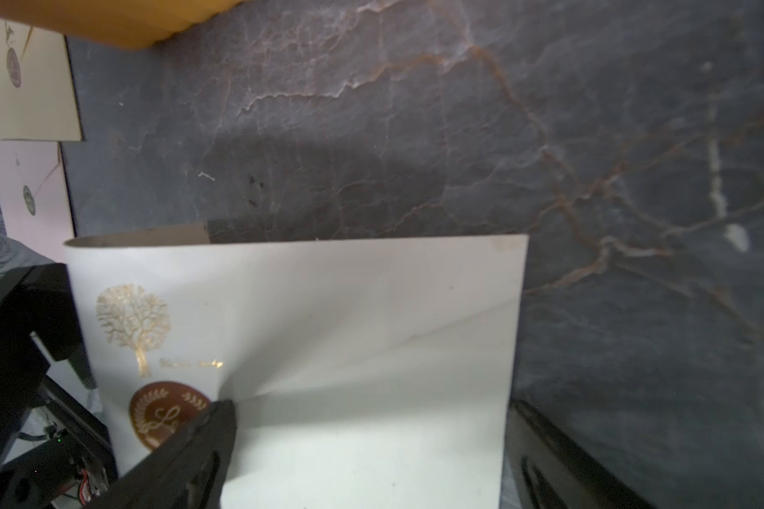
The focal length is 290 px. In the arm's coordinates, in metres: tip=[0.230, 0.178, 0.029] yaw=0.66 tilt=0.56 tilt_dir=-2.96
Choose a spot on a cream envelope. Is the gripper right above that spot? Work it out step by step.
Cream envelope: at (352, 340)
Where the gripper would land: (374, 412)
Offset right in the picture ≈ -0.009 m
Offset up in the picture ≈ 0.023 m
Picture right, in the arm's axes = (cos(yaw), sin(yaw)) = (cos(0.66), sin(0.66)) = (0.790, 0.613)
Picture up, in the arm's axes = (-sin(yaw), cos(yaw)) = (-0.613, 0.790)
Move = offset right × picture right + offset up × picture up = -0.009 × (0.790, 0.613) + 0.023 × (-0.613, 0.790) = (-0.021, 0.013) m
Goal = tip + move = (0.230, 0.178) + (-0.021, 0.013) = (0.209, 0.191) m
Distance to move = √((-0.021)² + 0.013²) = 0.025 m
Lined up (within 0.02 m)? 0.025 ≥ 0.02, so no
